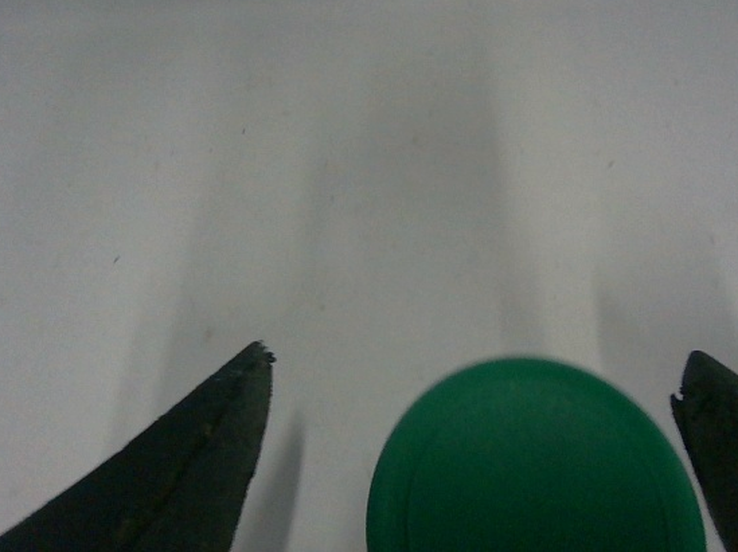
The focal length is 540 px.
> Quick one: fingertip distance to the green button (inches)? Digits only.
1.0
